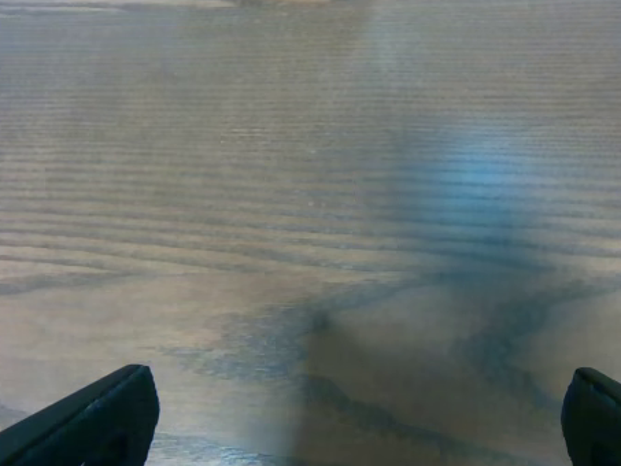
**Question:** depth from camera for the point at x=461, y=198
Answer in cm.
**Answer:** About 20.3 centimeters

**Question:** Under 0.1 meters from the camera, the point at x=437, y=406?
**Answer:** No

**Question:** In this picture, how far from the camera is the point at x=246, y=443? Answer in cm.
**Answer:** About 17.4 centimeters

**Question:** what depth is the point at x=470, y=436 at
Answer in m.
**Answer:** About 0.161 meters

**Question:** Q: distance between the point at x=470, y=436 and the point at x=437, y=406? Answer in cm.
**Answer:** About 1.6 centimeters

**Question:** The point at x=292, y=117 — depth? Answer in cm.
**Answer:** About 23.9 centimeters

